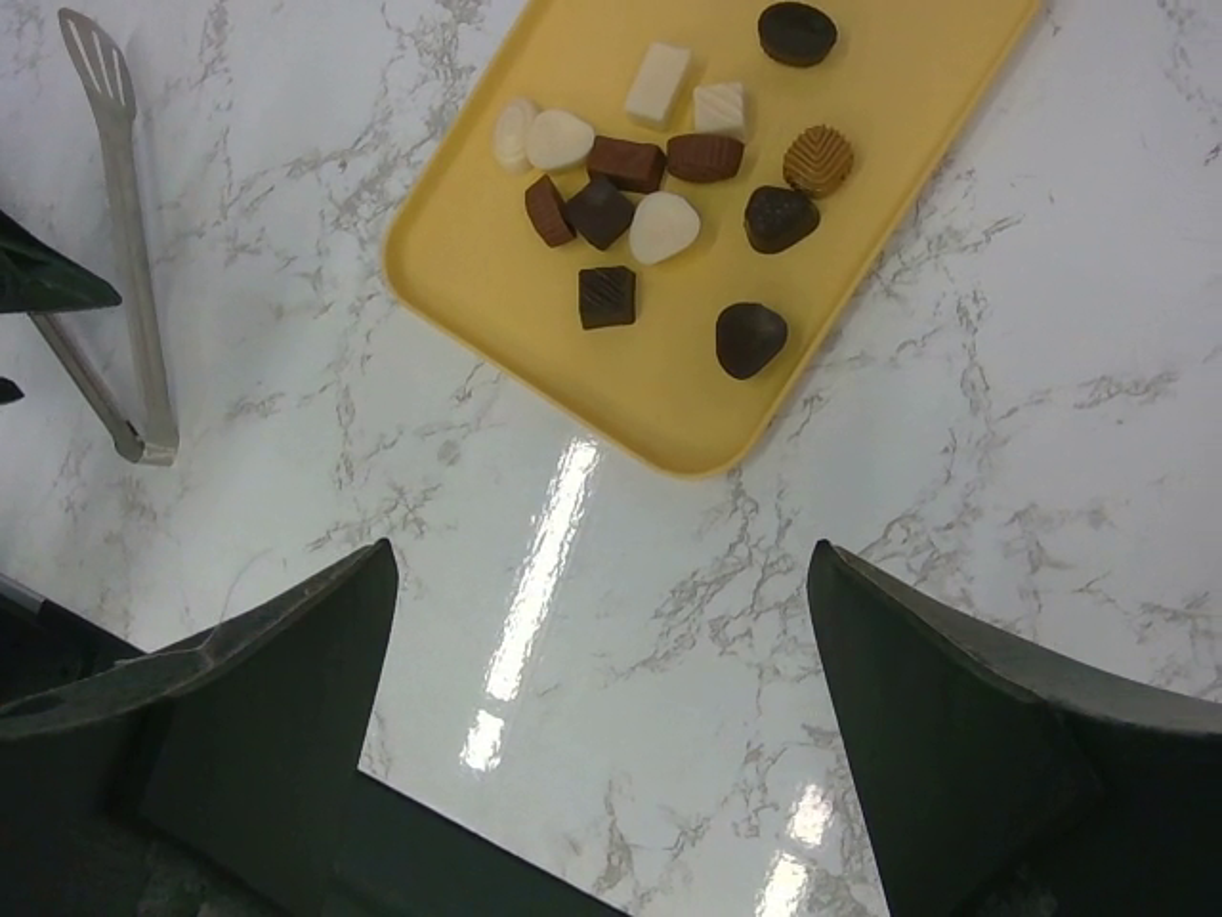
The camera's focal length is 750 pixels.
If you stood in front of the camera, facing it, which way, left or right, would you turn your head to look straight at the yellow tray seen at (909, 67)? Left.
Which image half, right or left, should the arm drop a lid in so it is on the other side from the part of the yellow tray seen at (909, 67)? Left.
